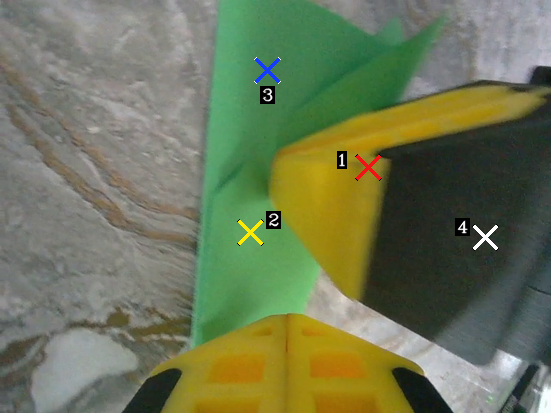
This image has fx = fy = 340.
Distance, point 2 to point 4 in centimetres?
6.0 centimeters
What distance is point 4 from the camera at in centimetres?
6.3 centimeters
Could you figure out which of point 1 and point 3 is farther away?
point 3
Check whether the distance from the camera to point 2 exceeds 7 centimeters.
yes
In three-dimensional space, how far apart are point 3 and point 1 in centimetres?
4.5 centimeters
